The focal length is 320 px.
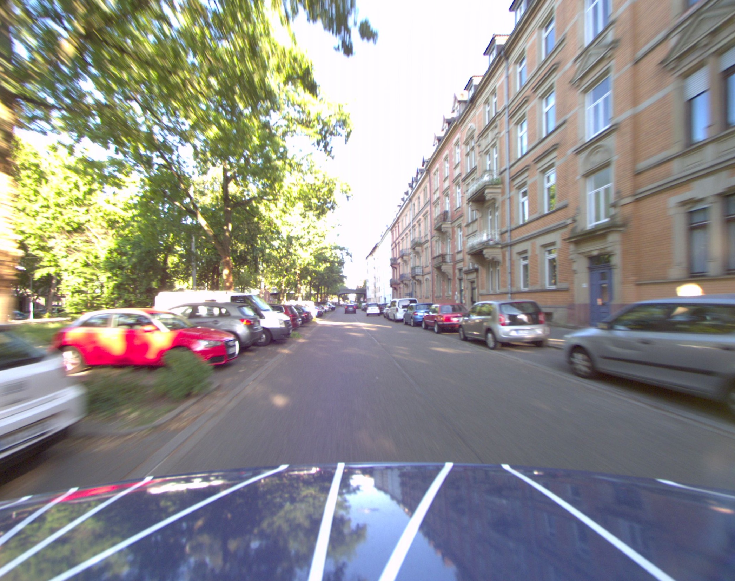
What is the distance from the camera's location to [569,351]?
6.38 meters

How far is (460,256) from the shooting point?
90.2ft

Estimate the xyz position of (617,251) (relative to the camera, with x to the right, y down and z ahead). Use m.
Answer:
(8.44, -1.31, 11.79)

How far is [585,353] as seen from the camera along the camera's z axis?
603 cm

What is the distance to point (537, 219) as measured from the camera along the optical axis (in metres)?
16.7

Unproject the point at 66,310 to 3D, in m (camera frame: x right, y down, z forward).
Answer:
(-21.24, 1.41, 20.67)

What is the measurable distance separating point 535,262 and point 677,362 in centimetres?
1347

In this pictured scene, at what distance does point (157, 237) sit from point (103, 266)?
7676mm

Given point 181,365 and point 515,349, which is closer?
point 181,365

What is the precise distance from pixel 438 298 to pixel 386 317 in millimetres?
5632

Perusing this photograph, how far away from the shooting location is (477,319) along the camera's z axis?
10.7m

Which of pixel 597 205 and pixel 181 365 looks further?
pixel 597 205

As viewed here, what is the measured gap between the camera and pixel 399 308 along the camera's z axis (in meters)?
24.7

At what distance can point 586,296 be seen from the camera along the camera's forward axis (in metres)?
13.5

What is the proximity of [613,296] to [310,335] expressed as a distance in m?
12.9

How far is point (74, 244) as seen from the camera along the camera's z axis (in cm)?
2099

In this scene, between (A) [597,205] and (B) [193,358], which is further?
(A) [597,205]

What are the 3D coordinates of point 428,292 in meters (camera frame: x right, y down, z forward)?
(6.81, 0.34, 38.17)

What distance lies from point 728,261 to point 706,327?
7.12 metres

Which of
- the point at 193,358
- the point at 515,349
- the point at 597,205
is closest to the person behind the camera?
the point at 193,358

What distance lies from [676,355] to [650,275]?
8115mm

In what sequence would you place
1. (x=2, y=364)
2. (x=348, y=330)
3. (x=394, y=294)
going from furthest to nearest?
1. (x=394, y=294)
2. (x=348, y=330)
3. (x=2, y=364)

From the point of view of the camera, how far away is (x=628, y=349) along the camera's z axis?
17.2 feet
